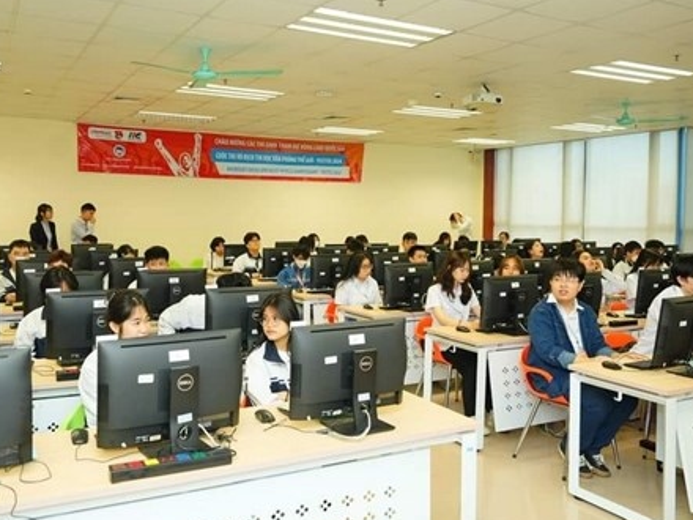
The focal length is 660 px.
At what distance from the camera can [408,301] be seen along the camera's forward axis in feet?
18.3

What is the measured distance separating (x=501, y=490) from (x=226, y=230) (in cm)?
880

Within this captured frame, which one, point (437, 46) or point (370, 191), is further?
point (370, 191)

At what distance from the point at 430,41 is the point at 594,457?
3.40m

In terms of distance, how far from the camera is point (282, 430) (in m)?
2.37

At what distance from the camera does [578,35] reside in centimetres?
523

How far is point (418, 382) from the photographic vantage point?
550cm

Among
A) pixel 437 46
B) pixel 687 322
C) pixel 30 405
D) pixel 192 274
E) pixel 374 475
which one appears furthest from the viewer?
pixel 437 46

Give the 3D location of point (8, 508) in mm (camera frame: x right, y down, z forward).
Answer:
(-897, 658, 1706)

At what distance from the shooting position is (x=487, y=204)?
14469 mm

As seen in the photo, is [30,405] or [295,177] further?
[295,177]

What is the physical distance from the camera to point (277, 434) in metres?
2.33

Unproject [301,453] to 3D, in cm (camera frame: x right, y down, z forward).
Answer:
(-15, 63, 215)

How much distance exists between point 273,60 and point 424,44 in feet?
4.72

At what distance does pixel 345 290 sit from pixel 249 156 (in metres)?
6.60

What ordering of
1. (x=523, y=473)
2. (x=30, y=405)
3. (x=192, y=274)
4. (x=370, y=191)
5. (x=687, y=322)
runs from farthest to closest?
(x=370, y=191), (x=192, y=274), (x=523, y=473), (x=687, y=322), (x=30, y=405)

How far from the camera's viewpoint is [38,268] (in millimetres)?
5056

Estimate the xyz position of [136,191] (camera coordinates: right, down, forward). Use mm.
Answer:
(-3475, -1132, 10744)

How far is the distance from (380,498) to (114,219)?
30.3 feet

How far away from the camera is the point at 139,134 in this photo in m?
10.6

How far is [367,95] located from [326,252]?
6.34ft

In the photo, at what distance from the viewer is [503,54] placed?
5.84m

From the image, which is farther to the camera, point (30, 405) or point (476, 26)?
point (476, 26)
